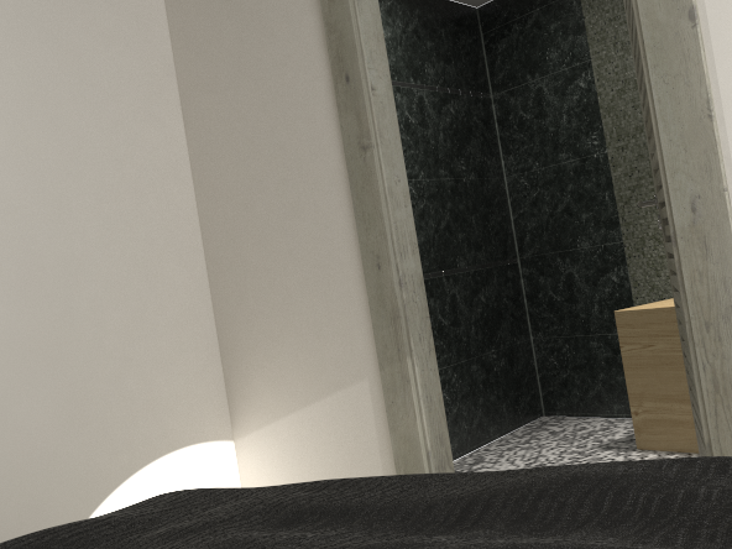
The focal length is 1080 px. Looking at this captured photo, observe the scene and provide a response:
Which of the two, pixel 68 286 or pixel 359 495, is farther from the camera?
pixel 68 286

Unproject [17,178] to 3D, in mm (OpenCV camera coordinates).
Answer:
(-1219, -342, 3984)

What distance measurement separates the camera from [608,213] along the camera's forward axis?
252 inches

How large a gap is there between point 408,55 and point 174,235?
2366 millimetres

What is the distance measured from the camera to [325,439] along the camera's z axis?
4328 mm

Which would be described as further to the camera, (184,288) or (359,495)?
(184,288)

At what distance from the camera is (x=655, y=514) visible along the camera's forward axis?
1.27 m

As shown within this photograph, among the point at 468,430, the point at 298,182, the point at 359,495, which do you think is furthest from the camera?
the point at 468,430

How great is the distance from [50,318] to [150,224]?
2.09 ft

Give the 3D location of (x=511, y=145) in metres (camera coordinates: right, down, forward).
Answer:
(0.97, -0.86, 7.12)

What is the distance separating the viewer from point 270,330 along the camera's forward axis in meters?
4.48

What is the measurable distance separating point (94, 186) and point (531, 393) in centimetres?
372

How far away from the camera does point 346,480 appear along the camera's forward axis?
182 centimetres

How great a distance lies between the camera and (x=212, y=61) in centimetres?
455

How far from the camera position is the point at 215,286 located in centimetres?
469

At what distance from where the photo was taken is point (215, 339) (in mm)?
4704

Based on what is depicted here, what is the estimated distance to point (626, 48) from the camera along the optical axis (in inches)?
239

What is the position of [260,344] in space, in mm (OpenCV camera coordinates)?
(-427, 284, 4533)

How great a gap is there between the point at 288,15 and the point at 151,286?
120cm

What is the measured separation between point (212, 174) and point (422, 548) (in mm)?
3542

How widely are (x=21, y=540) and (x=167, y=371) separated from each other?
2.72 meters

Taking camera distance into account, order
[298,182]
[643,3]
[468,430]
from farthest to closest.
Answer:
[468,430] > [298,182] > [643,3]

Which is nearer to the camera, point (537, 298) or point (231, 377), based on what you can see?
point (231, 377)
